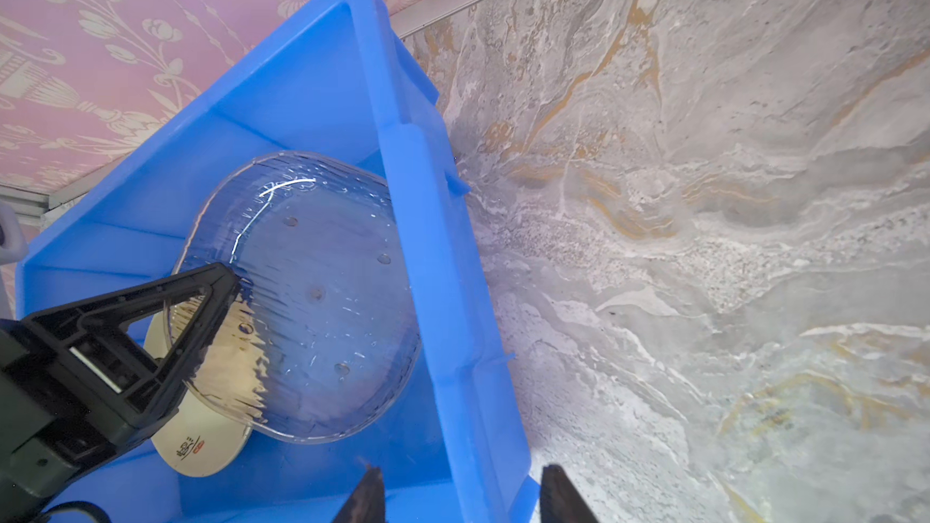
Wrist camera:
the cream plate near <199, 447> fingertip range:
31.4 cm
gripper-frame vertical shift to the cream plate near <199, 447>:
16.4 cm down
